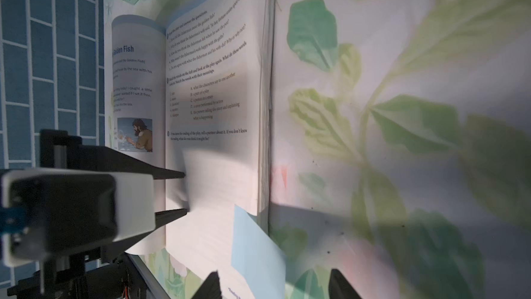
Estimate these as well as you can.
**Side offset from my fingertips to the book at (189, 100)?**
That's 8.3cm to the left.

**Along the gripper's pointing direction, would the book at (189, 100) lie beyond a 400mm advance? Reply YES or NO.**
NO

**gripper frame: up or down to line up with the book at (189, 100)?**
You'd move up.

